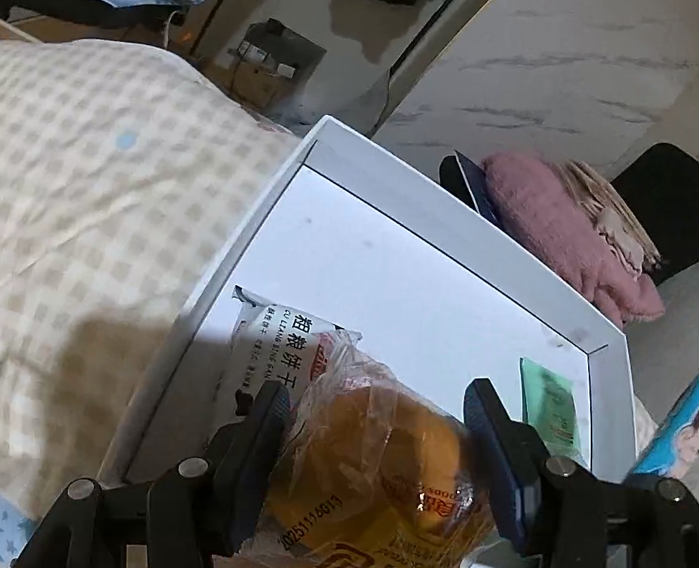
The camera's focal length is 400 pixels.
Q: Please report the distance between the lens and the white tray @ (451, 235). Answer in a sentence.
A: From the lens, the white tray @ (451, 235) is about 23.5 centimetres away.
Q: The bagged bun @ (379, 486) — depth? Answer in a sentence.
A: The camera depth at the bagged bun @ (379, 486) is 7.9 centimetres.
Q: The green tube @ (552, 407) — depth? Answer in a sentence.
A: Judging by eye, the green tube @ (552, 407) is 21.1 centimetres from the camera.
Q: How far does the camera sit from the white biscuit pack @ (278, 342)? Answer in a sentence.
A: The white biscuit pack @ (278, 342) has a depth from the camera of 14.8 centimetres.
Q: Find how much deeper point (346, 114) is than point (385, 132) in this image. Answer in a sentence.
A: The depth gap between point (385, 132) and the farther point (346, 114) is 34.8 centimetres.
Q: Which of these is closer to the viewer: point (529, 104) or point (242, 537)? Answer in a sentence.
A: Of point (529, 104) and point (242, 537), the camera is closer to point (242, 537).
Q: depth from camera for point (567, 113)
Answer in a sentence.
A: Point (567, 113) lies at roughly 102.1 centimetres from the camera.
